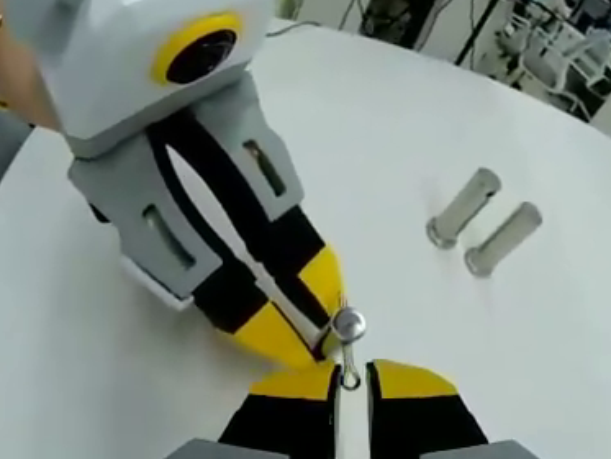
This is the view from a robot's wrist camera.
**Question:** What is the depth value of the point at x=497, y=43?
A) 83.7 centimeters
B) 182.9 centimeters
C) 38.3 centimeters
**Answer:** B) 182.9 centimeters

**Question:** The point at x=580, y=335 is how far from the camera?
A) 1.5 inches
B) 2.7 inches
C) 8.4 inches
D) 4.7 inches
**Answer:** C) 8.4 inches

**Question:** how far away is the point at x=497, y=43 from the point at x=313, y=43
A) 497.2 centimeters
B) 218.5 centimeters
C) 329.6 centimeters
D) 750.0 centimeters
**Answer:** B) 218.5 centimeters

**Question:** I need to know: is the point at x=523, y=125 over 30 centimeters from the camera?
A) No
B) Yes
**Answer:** B) Yes

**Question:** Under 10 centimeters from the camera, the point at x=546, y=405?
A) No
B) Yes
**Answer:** A) No

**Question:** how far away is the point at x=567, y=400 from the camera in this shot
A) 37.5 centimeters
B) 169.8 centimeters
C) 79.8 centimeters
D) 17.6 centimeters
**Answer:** D) 17.6 centimeters

